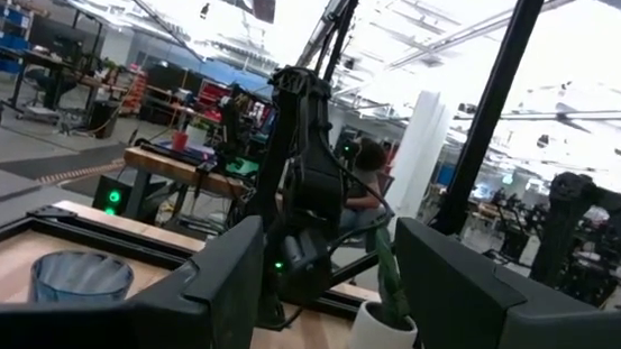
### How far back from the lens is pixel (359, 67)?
198.6 inches

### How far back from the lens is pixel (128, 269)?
15.0 inches

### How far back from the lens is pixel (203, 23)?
196.4 inches

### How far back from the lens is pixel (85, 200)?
113.5 inches

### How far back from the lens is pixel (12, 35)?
179.8 inches

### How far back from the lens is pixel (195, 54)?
199.2 inches

